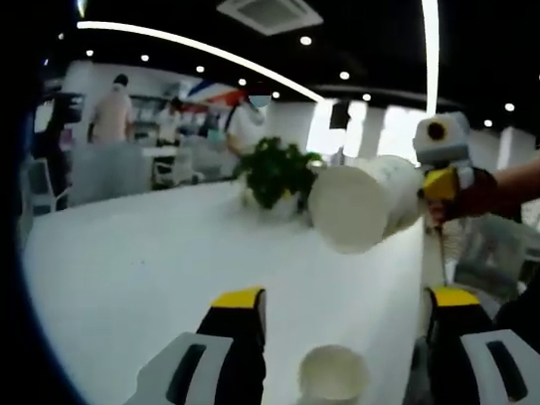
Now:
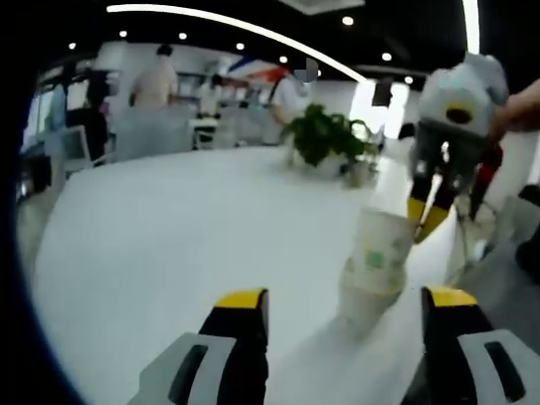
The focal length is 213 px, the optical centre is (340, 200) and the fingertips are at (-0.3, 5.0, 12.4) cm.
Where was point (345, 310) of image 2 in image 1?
[316, 393]
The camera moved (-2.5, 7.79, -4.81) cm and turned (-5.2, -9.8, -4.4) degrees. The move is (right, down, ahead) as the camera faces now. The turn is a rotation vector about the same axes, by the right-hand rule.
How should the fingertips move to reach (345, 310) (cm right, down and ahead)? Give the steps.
Match in image 1: (316, 393)
Lens distortion: too large to triangulate
Estimated depth ~ 22.8 cm
Right of the camera ~ 0.6 cm
Down from the camera ~ 13.1 cm
From the fingertips = (right, down, depth) - fingertips = (0.6, 13.1, 22.8) - (-0.3, 5.0, 12.4) = (0.9, 8.1, 10.4) cm
Between the fingers? no
